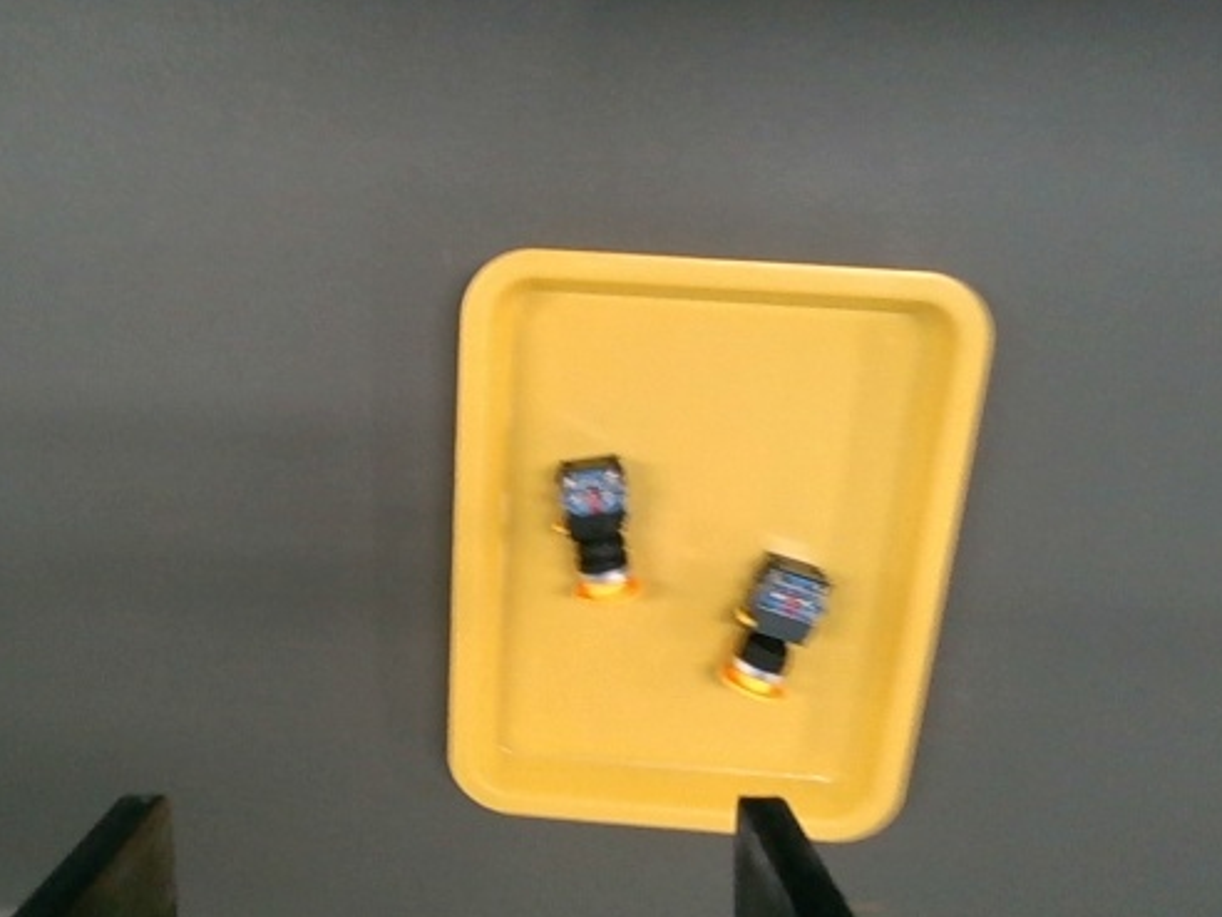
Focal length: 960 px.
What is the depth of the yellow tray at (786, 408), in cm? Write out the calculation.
Physical size: about 26.8 cm
Edges: (456, 530), (949, 560)
Size in the image = sqrt((949 - 456)^2 + (560 - 530)^2) = 494 px
Distance = focal length * physical size / size in the image = 960 * 26.8 / 494 = 52.1 cm
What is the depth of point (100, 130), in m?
0.516
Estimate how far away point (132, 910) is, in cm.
13.6
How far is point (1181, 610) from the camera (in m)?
0.538
